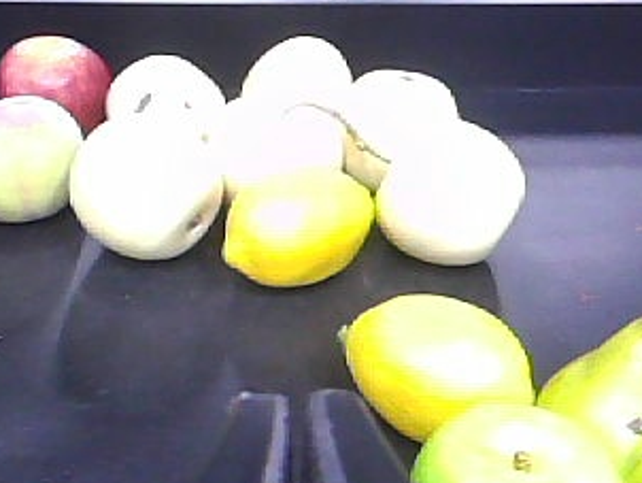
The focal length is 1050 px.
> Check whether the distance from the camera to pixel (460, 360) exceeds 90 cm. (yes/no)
No
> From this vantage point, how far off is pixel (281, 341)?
About 55 cm from the camera.
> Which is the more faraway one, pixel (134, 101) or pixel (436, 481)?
Pixel (134, 101) is more distant.
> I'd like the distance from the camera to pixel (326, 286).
Somewhere near 60 cm.
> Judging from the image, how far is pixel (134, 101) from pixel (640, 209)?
They're about 33 cm apart.
